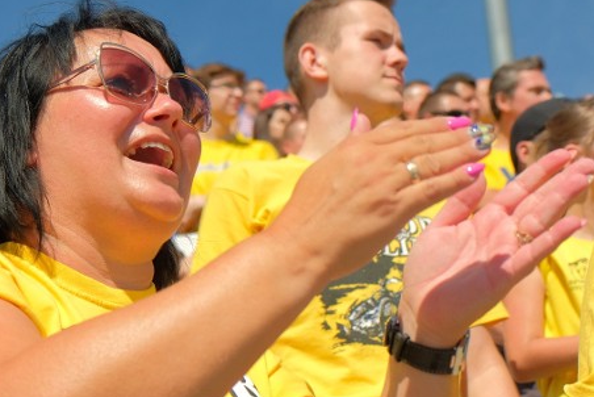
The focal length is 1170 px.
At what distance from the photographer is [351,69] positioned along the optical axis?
4177mm

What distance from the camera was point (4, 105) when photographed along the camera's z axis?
7.01ft

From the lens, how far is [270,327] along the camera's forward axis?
140 centimetres

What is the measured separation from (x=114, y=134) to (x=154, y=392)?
75 centimetres

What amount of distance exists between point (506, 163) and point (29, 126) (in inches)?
199

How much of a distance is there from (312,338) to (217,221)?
1.54 feet

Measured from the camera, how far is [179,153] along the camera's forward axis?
2112mm

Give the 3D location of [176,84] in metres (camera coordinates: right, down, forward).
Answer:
(-0.23, -0.22, 2.27)

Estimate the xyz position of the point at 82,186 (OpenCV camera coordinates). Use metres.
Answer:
(-0.37, -0.02, 1.98)

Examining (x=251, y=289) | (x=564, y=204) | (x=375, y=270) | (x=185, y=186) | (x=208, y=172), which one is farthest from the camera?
(x=208, y=172)

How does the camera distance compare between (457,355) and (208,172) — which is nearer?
(457,355)

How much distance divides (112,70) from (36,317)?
550 millimetres

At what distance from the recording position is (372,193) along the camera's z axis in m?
1.43

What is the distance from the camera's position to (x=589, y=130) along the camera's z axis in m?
4.60

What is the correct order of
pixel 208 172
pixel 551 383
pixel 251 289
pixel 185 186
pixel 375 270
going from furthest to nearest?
pixel 208 172 > pixel 551 383 > pixel 375 270 > pixel 185 186 > pixel 251 289

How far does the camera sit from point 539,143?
4795mm

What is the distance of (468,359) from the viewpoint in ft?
11.7

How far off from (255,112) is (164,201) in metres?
9.40

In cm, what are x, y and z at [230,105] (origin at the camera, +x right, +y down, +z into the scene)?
(-48, -67, 855)

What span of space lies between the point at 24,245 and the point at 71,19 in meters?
0.55

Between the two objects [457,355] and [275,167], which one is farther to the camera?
[275,167]

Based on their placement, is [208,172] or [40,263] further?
[208,172]

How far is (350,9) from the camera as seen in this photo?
4324mm
